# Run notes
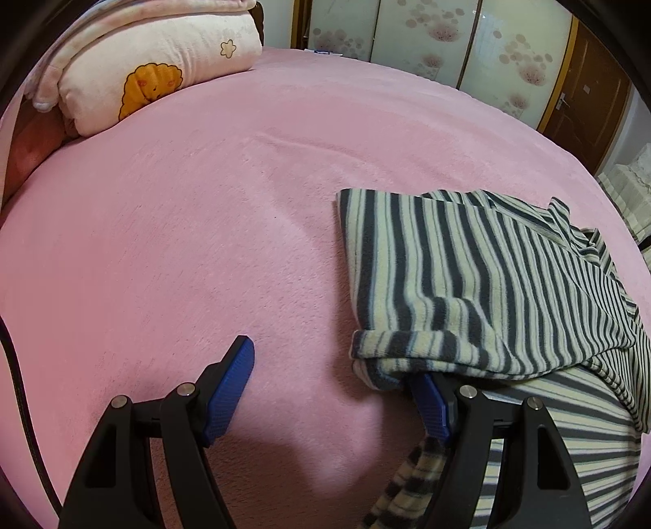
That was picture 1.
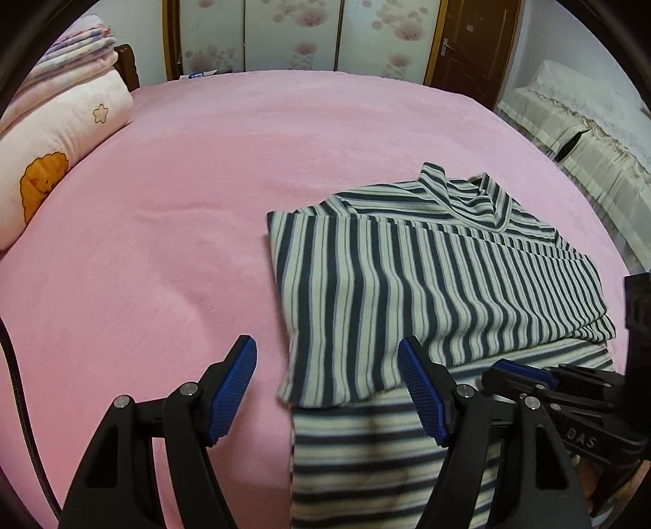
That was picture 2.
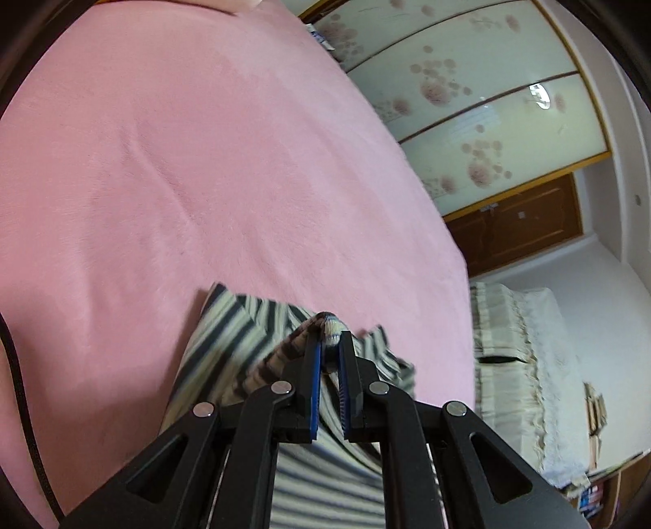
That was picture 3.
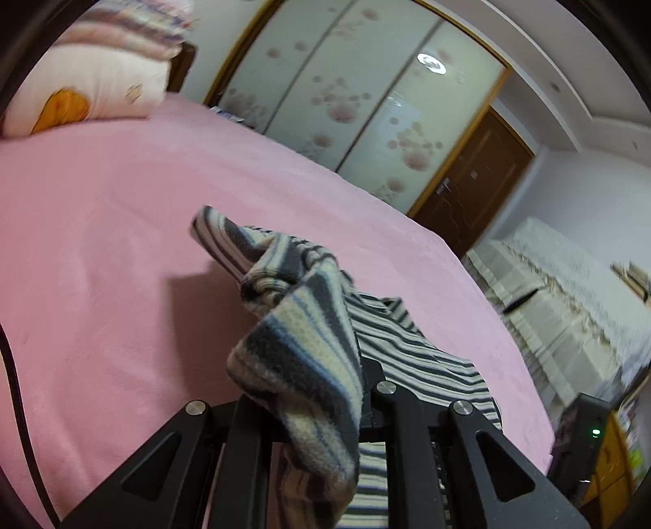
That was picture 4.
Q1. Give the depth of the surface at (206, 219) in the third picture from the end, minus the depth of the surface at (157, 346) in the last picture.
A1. 6.7 cm.

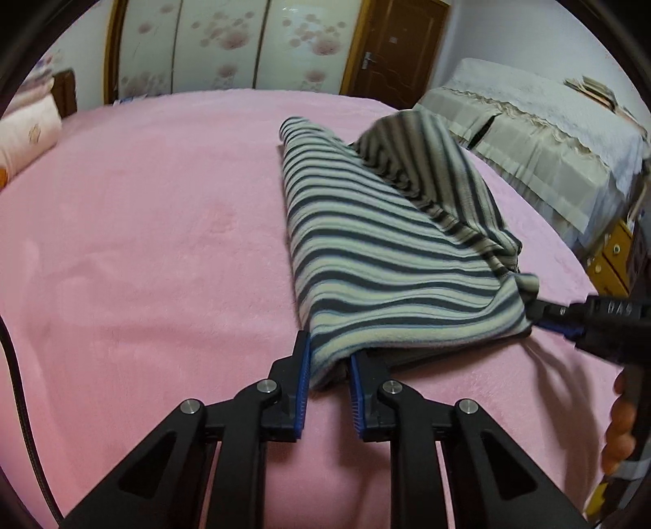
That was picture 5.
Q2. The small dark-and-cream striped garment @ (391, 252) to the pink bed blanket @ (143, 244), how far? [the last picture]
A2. 22.1 cm.

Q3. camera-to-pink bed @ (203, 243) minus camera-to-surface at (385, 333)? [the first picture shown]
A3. 5.0 cm.

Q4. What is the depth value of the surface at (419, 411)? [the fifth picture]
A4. 6.6 cm.

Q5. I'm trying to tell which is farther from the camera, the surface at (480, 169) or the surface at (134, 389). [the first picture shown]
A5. The surface at (480, 169).

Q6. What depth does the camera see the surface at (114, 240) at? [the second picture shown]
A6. 21.6 cm.

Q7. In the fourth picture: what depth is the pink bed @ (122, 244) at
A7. 22.8 cm.

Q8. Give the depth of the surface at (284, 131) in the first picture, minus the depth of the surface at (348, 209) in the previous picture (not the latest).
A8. -57.7 cm.

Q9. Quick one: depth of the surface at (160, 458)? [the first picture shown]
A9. 7.4 cm.

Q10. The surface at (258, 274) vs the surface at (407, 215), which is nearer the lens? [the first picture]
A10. The surface at (258, 274).

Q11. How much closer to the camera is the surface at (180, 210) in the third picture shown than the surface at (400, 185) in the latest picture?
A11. 6.8 cm.

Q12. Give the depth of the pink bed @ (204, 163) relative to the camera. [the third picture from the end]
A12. 21.4 cm.

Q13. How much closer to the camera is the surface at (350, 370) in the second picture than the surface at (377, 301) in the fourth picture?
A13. 25.6 cm.

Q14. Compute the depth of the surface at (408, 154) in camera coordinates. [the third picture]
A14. 168.9 cm.

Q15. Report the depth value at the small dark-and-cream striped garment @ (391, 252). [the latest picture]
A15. 17.6 cm.

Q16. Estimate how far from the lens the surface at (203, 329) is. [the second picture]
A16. 17.3 cm.

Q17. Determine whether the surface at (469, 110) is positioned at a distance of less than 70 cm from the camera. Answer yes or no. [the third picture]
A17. No.

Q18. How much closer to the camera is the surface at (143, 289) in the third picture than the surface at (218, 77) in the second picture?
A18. 72.3 cm.

